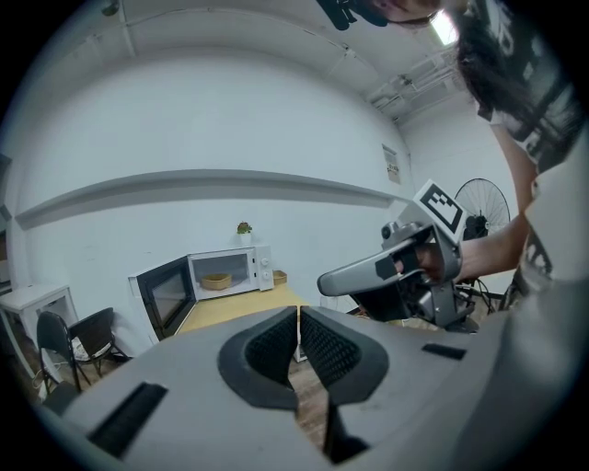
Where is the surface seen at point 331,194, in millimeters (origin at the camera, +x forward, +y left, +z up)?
(1337, -357, 421)

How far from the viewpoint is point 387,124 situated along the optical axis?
5.775ft

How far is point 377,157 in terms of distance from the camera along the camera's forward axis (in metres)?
1.50

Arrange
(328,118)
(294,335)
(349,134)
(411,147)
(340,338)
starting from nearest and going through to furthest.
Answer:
(340,338), (294,335), (328,118), (349,134), (411,147)

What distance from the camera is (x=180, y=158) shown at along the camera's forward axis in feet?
2.17

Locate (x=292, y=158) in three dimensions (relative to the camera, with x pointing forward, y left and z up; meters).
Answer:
(0.992, 0.030, 0.604)

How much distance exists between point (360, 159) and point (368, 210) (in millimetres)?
611

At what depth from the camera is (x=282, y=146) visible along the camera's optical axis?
96.0 cm

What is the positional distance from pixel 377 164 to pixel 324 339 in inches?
78.91

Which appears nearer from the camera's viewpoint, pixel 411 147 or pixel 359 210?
pixel 359 210

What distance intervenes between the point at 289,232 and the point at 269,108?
1.09 m

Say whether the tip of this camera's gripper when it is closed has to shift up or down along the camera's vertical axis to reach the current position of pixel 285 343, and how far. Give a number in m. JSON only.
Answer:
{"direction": "down", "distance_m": 0.024}

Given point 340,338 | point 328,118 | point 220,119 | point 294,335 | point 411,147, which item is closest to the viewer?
point 340,338

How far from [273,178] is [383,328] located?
112.9cm

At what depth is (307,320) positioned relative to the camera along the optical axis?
92mm

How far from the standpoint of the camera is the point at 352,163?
4.199ft

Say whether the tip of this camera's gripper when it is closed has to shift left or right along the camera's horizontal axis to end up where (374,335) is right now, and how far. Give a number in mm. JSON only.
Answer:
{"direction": "right", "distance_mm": 33}

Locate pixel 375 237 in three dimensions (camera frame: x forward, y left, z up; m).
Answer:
(1.647, -1.014, -0.018)

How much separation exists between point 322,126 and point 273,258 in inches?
52.18

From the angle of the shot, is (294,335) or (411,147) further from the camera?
(411,147)

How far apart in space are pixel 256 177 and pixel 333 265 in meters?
1.07

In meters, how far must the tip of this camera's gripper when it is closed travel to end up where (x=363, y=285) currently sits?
0.05

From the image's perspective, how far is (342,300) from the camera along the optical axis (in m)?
1.43

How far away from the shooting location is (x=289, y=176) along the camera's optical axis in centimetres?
101.5

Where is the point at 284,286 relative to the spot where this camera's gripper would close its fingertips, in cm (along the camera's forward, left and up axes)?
(69.0, 7.5, -24.7)

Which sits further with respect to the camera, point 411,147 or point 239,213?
point 411,147

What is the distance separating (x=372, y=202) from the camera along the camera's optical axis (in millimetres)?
1623
